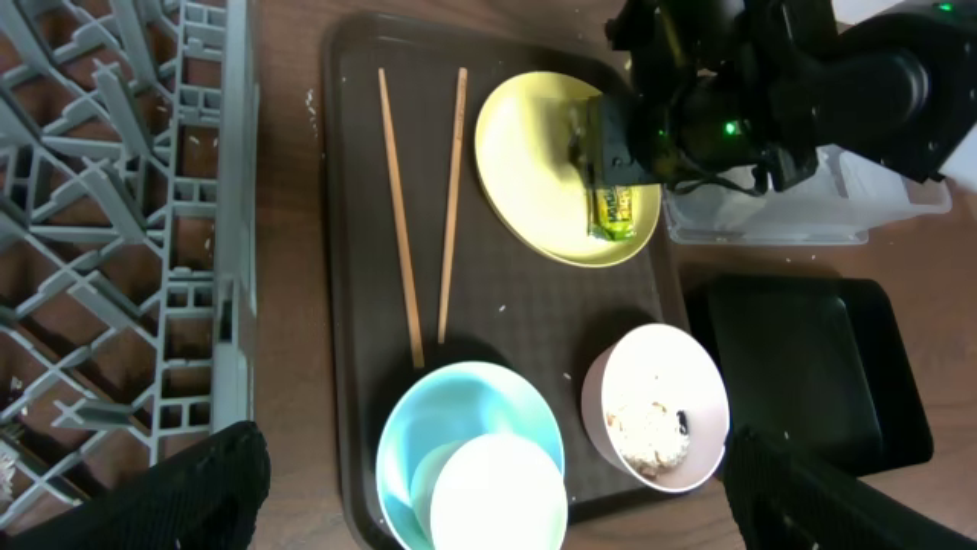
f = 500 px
How deep is the light blue bowl near x=457, y=420 relative to the fingertips, in the gripper's pointing direction? Answer in a sentence.
In the pointing direction, the distance still to close between the jaws and the light blue bowl near x=457, y=420 is 0.190 m.
Report the horizontal and vertical correction that brings the gripper in line with the small white cup near x=496, y=497. Answer in a sentence.
The end effector points straight at the small white cup near x=496, y=497 after shifting 0.003 m right and 0.140 m down.
how far till the fingertips are even with the white bowl near x=658, y=411
Answer in a sentence.
The approach depth from the fingertips to the white bowl near x=658, y=411 is about 0.238 m.
Would the gripper have to move left or right to meet the light blue bowl near x=457, y=420? Answer in a sentence.
To center on the light blue bowl near x=457, y=420, the arm must translate left.
If I wanted my jaws lined up with the white bowl near x=658, y=411, how far would I slide sideways? Answer in a sentence.
The TCP must translate sideways to align with the white bowl near x=658, y=411, by 0.133 m right.
